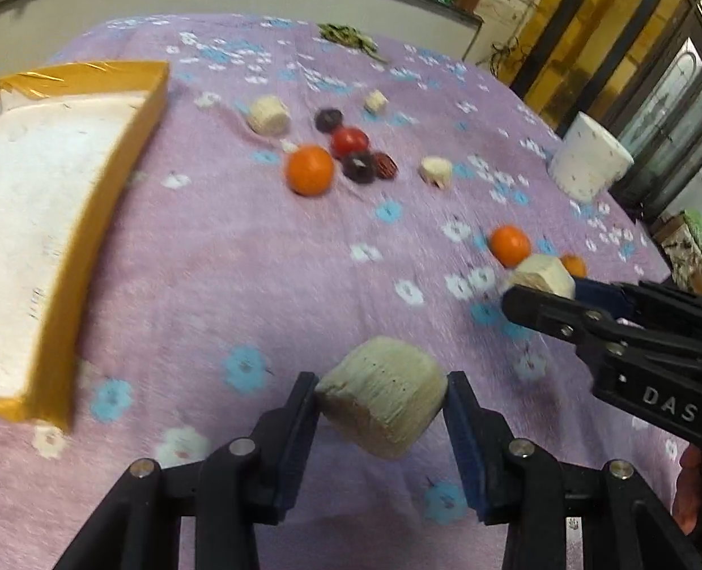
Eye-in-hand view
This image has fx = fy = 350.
please estimate depth for the grey-green chunk seen at [383, 404]
98 millimeters.

hey which is further back, pixel [519, 9] or pixel [329, 524]
Pixel [519, 9].

Tell me the distance between the camera and pixel [625, 481].
52 millimeters.

what depth is pixel [305, 347] at
172 millimeters.

Which is closest to the camera between pixel [615, 478] and pixel [626, 119]?
Pixel [615, 478].

need distance the grey-green chunk seen at [383, 404] to pixel [626, 119]
2861 millimeters.

